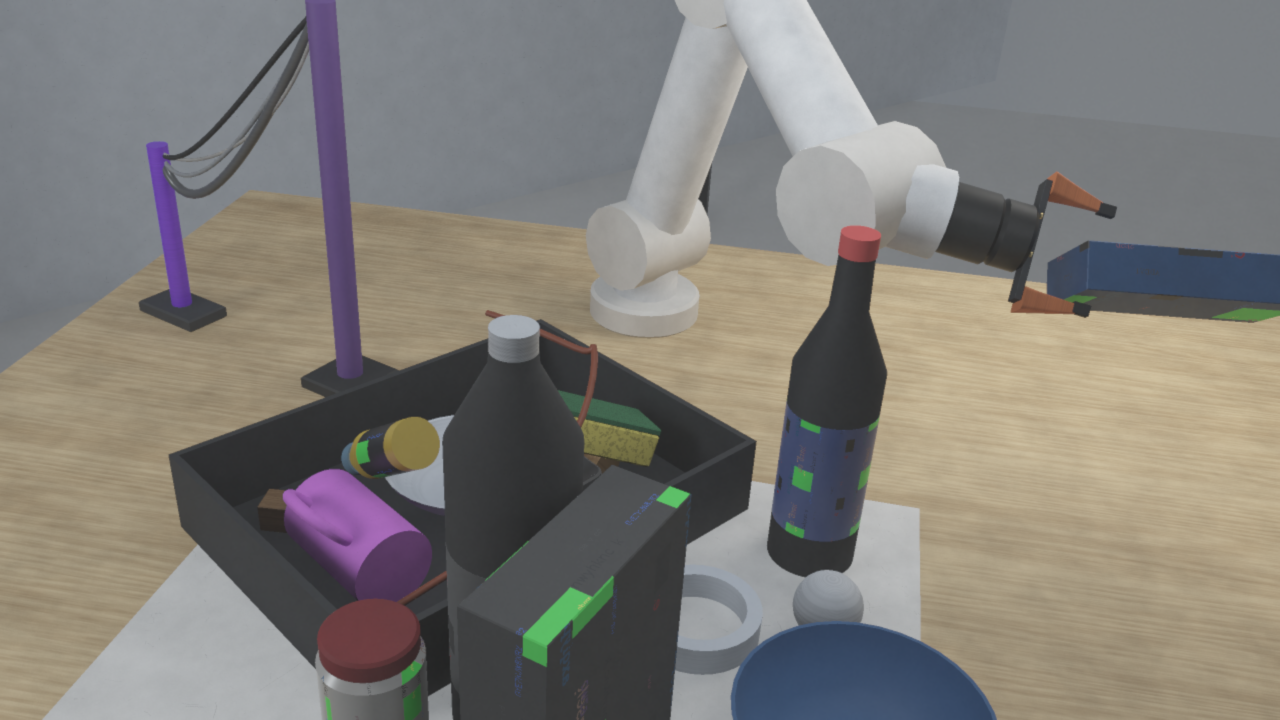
Q: How far into the scene is the spot at pixel 278,158, counting from the camera?
Options: 321.0 cm | 203.0 cm | 81.2 cm | 128.4 cm
A: 321.0 cm
Q: Tell me if the jar located at 372,663 is farther away than the bottle located at 830,422.
Options: Yes | No
A: No
Q: Do you think the spot at pixel 595,457 or the box located at 1168,281 is closer to the camera?
Options: the box located at 1168,281 | the spot at pixel 595,457
A: the box located at 1168,281
Q: Need depth of the spot at pixel 479,228 from the camera.
Options: 82.6 cm | 158.7 cm
A: 158.7 cm
Q: farther from camera: the mug located at 356,536 or the spot at pixel 22,333?
Options: the spot at pixel 22,333 | the mug located at 356,536
A: the spot at pixel 22,333
Q: The spot at pixel 955,165 — depth?
Options: 256.4 cm | 437.8 cm | 1276.3 cm | 747.5 cm
A: 437.8 cm
Q: Now determine: the spot at pixel 593,360 or the spot at pixel 644,315, which is farther from the camera?
Options: the spot at pixel 593,360 | the spot at pixel 644,315
A: the spot at pixel 644,315
